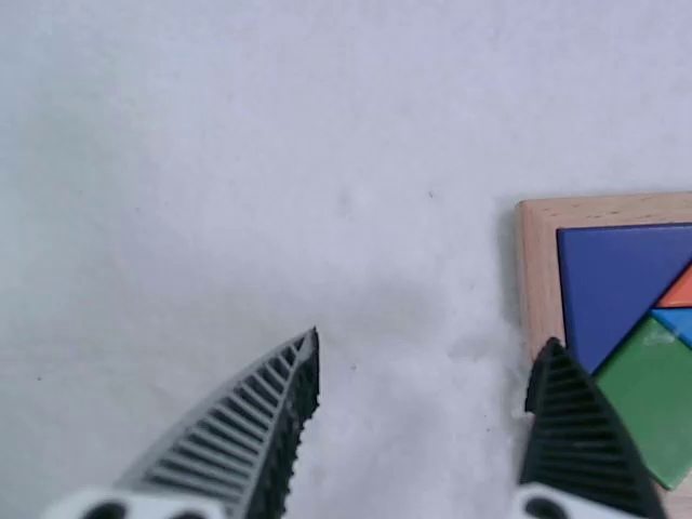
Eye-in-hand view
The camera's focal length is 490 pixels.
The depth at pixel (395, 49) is seventeen centimetres.
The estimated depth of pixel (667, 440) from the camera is fourteen centimetres.
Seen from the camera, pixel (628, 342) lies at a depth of fifteen centimetres.
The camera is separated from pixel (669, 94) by sixteen centimetres.
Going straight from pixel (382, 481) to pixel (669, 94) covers sixteen centimetres.
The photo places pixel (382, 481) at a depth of fifteen centimetres.
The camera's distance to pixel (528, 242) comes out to fifteen centimetres.
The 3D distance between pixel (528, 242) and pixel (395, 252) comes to four centimetres.
